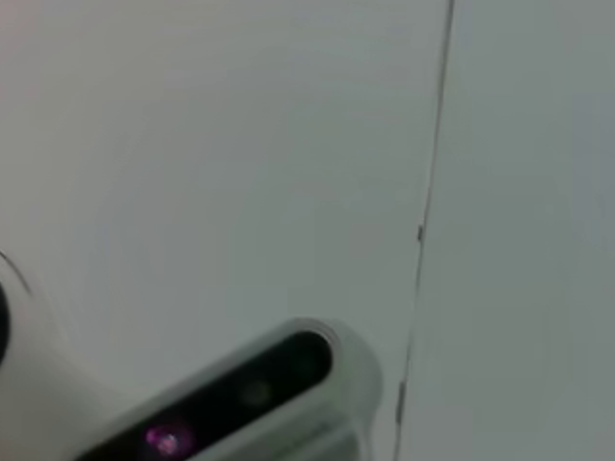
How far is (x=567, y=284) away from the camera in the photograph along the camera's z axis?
79.9 centimetres

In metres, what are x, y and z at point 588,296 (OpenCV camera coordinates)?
(0.196, 0.045, 0.800)

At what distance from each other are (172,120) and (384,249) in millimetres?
165

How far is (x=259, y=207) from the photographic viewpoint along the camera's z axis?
2.623 feet

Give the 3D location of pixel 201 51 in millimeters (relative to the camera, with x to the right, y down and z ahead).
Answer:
(-69, -118, 794)

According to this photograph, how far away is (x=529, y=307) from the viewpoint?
2.624 feet

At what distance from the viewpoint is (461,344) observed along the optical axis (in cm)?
79.9

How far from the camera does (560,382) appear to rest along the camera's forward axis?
0.799m

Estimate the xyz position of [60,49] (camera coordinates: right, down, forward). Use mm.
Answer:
(-159, -117, 796)

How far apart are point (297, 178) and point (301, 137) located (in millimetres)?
27

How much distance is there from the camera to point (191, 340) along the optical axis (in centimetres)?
79.8

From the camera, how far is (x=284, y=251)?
80.0 centimetres

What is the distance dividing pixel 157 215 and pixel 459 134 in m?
0.211

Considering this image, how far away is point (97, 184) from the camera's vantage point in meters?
0.800

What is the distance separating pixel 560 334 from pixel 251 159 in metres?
0.244

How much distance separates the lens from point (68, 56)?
2.612ft

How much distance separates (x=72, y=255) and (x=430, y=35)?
0.280 metres

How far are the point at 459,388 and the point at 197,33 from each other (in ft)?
0.972
